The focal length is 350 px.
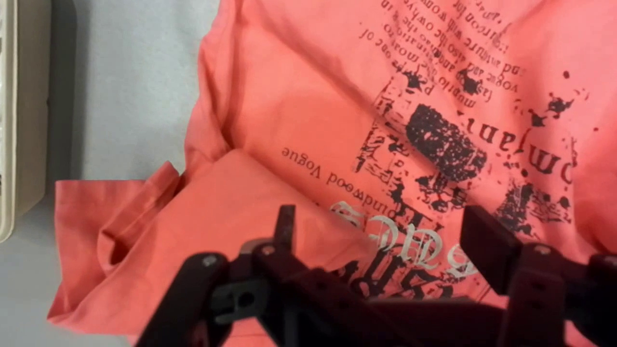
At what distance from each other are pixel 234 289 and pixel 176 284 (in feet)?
0.06

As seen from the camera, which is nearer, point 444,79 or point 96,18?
point 444,79

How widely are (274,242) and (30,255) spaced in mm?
336

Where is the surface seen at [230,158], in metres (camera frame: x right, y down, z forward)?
(-0.054, -0.010, 0.240)

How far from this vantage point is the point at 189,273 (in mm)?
106

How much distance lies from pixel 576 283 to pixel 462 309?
0.155ft

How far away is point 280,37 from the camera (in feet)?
0.74

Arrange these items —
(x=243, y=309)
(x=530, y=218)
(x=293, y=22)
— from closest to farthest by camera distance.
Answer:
1. (x=243, y=309)
2. (x=530, y=218)
3. (x=293, y=22)

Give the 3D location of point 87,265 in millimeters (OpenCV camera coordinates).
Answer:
(-155, 64, 246)

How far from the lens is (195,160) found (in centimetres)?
25.2

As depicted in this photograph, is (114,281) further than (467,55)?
Yes

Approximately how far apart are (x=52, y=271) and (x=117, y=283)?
0.488ft

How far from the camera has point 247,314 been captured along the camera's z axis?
11.7 cm

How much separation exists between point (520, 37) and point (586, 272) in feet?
0.42

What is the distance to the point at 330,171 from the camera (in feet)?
0.78

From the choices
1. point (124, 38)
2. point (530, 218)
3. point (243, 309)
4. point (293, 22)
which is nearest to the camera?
point (243, 309)

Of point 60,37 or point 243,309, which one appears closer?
point 243,309

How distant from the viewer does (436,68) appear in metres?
0.20

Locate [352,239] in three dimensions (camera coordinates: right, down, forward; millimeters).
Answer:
(25, 38, 207)

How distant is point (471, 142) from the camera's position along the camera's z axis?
197 millimetres

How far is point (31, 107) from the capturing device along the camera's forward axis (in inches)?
10.78

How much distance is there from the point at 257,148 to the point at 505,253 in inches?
6.58

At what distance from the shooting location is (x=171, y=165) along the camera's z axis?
0.26 m
